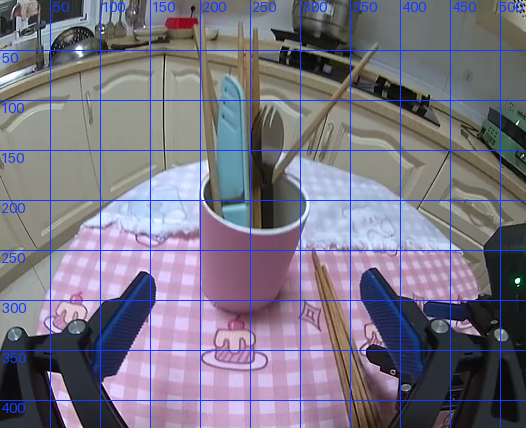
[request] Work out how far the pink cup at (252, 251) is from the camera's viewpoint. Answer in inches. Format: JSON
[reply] {"value_in": 6.4}
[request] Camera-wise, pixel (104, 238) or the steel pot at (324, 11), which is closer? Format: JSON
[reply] {"value": "pixel (104, 238)"}
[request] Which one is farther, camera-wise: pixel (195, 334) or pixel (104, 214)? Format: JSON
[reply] {"value": "pixel (104, 214)"}
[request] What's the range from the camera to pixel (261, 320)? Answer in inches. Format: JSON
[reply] {"value_in": 8.7}
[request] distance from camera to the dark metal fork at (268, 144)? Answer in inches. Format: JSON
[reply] {"value_in": 7.8}
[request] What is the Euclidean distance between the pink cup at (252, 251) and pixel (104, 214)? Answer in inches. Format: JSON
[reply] {"value_in": 8.8}
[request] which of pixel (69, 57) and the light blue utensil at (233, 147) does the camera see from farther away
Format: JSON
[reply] {"value": "pixel (69, 57)"}
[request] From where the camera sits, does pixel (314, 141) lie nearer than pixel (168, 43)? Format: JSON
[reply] {"value": true}
